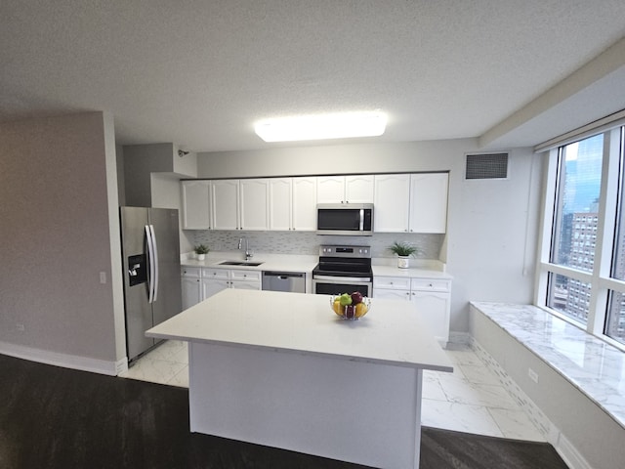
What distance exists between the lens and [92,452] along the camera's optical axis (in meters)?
1.75

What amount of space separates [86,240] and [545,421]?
422 cm

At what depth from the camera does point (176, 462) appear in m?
1.67

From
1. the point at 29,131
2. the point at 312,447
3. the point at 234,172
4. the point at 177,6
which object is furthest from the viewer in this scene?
the point at 234,172

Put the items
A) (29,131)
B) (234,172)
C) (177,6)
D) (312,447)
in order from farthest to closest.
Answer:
1. (234,172)
2. (29,131)
3. (312,447)
4. (177,6)

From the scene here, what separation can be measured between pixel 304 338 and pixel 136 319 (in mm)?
2309

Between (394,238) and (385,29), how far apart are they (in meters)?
2.75

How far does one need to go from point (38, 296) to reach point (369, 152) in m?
4.13

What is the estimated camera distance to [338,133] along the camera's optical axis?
2391 millimetres

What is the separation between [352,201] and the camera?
3.55 meters

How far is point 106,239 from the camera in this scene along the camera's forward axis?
252 centimetres

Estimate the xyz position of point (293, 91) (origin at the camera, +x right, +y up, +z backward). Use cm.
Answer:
(-15, 109, -198)

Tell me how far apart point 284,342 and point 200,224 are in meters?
3.11

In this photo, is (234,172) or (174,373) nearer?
(174,373)

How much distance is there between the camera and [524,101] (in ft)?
7.01

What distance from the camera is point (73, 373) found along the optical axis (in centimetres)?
262

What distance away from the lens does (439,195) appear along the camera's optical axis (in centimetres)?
335

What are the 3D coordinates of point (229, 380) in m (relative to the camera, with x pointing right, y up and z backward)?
(-0.57, -1.01, -1.79)

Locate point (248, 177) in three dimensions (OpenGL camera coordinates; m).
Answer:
(-0.95, 0.85, -3.85)

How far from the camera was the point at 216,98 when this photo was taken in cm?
210

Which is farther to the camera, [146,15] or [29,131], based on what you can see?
[29,131]

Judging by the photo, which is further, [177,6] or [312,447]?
[312,447]

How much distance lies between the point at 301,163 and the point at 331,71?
1.95 m
